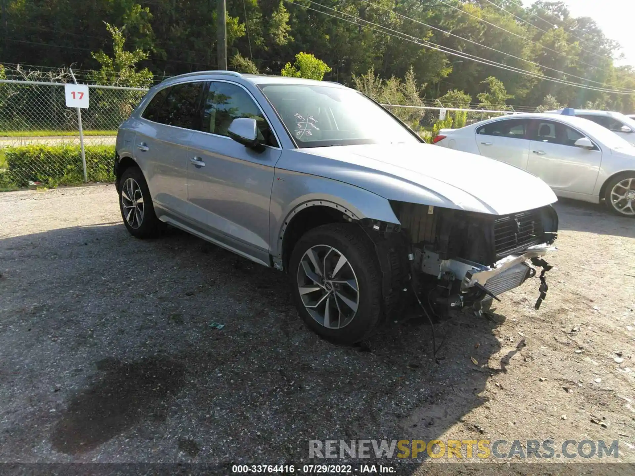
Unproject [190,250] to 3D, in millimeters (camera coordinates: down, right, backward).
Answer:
(150, -1505, -5379)

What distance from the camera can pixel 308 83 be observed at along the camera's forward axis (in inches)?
175

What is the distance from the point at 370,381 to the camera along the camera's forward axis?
301 cm

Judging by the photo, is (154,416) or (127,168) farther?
(127,168)

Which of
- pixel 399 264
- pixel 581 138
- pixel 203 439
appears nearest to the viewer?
pixel 203 439

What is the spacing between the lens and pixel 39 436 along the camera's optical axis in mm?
2426

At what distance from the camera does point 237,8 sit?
39656 millimetres

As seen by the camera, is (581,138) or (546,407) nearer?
(546,407)

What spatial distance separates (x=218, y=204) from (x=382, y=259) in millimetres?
1794

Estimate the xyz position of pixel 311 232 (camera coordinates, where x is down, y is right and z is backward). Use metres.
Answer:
(-0.04, -0.05, -3.34)

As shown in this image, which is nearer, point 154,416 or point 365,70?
point 154,416

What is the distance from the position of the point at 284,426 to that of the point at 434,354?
1295 millimetres

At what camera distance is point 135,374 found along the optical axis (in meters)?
2.99

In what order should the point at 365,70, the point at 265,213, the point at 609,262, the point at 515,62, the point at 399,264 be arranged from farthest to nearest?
the point at 515,62, the point at 365,70, the point at 609,262, the point at 265,213, the point at 399,264

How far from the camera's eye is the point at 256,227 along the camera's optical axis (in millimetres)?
3785

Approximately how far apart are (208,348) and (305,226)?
1.17 meters

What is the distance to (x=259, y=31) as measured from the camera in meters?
40.5

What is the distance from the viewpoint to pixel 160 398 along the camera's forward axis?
2.76 meters

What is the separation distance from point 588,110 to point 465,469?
11747 mm

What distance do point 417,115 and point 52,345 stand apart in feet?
50.1

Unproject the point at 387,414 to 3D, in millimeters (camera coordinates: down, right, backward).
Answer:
(1049, 415, -2713)

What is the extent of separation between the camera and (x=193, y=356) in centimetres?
323

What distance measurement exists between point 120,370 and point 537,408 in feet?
8.83
